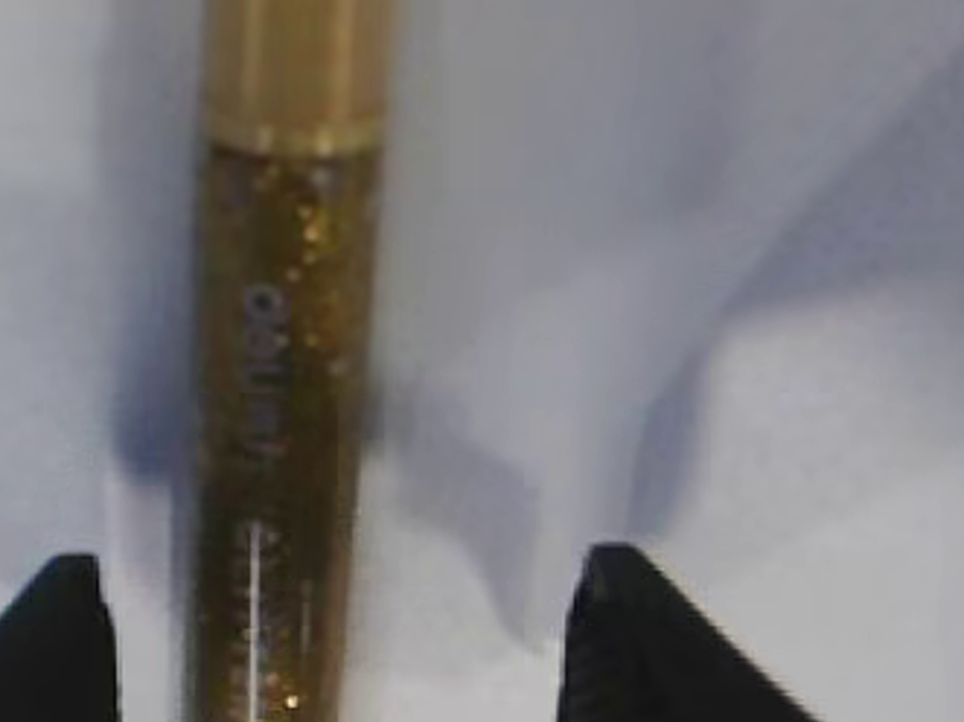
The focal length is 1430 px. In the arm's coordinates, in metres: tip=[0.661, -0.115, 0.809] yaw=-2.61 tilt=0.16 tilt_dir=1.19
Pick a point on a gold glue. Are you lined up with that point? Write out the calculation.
Gold glue: pixel (281, 377)
Where the gripper would land: (330, 591)
Error right in the image ≈ -0.004 m
Error up in the image ≈ 0.021 m
Image right, in the arm's axes = (cos(yaw), sin(yaw)) = (cos(-2.61), sin(-2.61)) = (-0.862, -0.507)
Image up, in the arm's axes = (-sin(yaw), cos(yaw)) = (0.507, -0.862)
Move = error right × image right + error up × image up = -0.004 × (-0.862, -0.507) + 0.021 × (0.507, -0.862) = (0.014, -0.016) m
New position = tip + move = (0.661, -0.115) + (0.014, -0.016) = (0.675, -0.131) m
Distance to move = √(0.014² + (-0.016)²) = 0.021 m
Lined up (within 0.02 m)? 0.021 ≥ 0.02, so no
